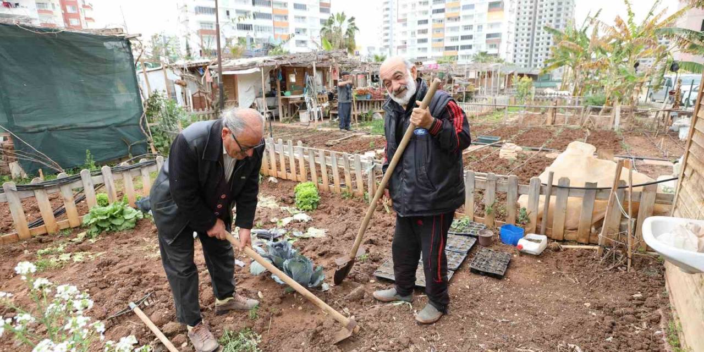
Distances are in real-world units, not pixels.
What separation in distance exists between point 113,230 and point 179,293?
2750 mm

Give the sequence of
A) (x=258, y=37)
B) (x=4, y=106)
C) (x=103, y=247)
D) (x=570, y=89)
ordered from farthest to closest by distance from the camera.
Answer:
(x=258, y=37) > (x=570, y=89) > (x=4, y=106) > (x=103, y=247)

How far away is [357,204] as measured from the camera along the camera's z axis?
17.0 ft

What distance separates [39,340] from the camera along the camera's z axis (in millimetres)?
2287

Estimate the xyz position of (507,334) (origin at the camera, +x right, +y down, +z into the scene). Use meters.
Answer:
(1.11, 1.13, 2.56)

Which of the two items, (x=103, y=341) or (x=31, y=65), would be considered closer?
(x=103, y=341)

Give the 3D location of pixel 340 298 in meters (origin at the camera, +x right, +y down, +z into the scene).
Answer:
(-0.10, 1.05, 3.05)

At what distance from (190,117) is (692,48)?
543 inches

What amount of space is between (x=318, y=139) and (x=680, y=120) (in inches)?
438

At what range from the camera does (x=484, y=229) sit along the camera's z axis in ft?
13.3

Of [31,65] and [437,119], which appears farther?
[31,65]

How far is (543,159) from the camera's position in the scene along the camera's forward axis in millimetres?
7559

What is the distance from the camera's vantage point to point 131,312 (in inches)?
116

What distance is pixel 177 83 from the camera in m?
11.8

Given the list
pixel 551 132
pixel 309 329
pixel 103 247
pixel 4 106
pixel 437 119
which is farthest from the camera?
pixel 551 132

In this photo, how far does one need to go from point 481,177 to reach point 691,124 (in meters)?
1.88

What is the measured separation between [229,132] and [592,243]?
12.3 feet

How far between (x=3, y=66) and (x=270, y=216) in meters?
5.75

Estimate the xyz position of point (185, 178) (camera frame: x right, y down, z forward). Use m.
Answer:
(-1.03, 0.02, 2.20)

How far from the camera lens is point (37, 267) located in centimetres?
367

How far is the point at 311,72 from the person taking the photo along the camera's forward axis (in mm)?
18391

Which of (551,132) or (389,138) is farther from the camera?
(551,132)

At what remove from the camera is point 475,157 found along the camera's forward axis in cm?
804
